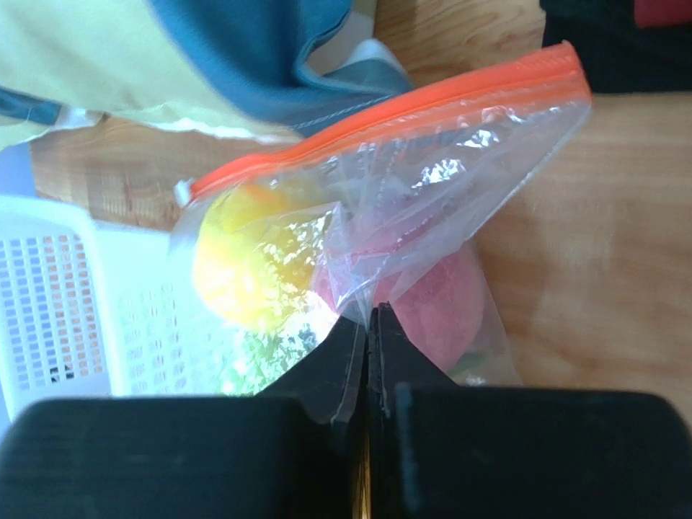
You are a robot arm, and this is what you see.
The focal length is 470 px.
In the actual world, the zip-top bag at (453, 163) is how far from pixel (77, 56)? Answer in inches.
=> Approximately 7.7 inches.
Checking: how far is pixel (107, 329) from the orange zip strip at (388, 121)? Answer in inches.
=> Just about 7.8 inches.
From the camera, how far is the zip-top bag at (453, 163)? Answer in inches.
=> Approximately 5.5 inches.
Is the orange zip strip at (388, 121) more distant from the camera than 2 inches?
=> yes
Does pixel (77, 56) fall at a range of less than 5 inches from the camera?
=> no
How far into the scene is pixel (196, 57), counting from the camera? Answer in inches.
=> I'd estimate 6.0 inches.
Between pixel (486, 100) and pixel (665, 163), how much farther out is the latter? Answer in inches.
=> Pixel (665, 163) is farther by 1.0 inches.
